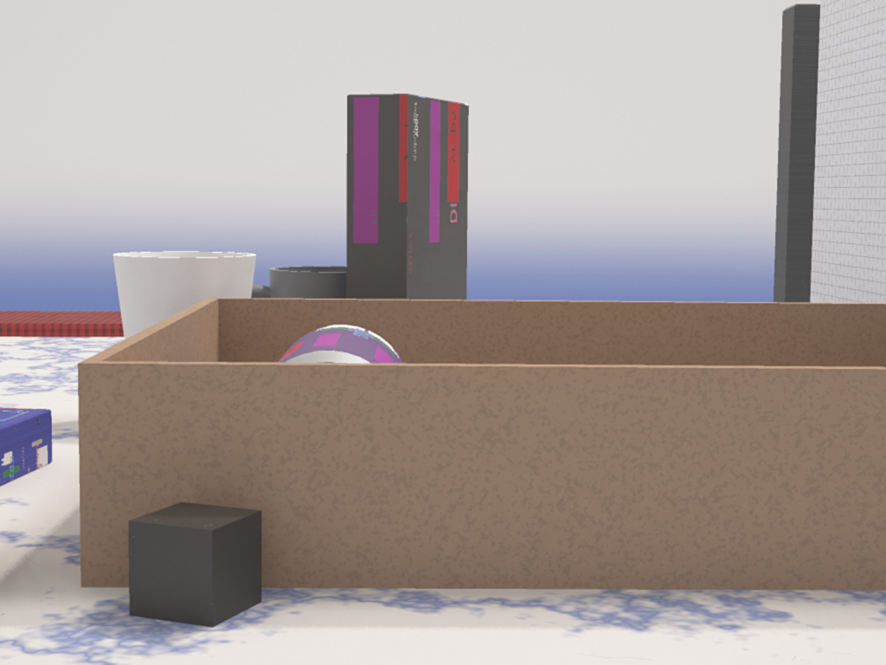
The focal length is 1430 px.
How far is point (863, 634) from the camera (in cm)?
43.3
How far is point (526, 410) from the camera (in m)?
0.47
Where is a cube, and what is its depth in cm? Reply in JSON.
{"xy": [195, 563], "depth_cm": 43.4}
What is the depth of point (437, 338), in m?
0.77
